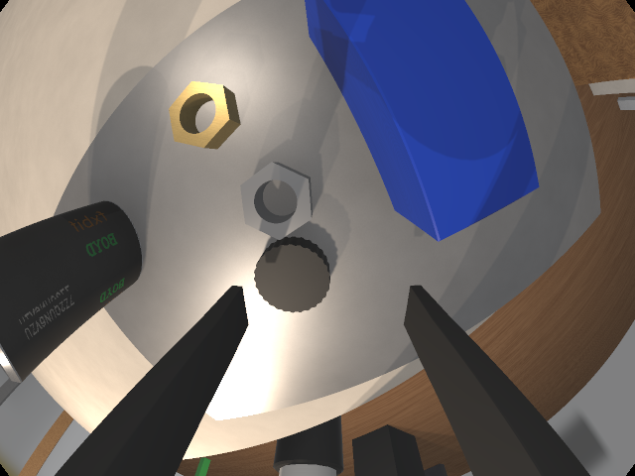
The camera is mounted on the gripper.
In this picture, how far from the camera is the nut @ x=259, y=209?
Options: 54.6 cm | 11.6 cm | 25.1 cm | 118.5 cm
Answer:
11.6 cm
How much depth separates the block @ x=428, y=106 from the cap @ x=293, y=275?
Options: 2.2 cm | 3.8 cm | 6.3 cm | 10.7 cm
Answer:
6.3 cm
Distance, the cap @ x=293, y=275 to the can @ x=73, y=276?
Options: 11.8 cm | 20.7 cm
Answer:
11.8 cm
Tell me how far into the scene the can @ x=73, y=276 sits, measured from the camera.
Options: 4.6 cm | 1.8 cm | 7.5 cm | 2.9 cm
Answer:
7.5 cm
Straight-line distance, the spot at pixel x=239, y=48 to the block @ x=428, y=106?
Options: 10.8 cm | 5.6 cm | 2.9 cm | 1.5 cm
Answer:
10.8 cm
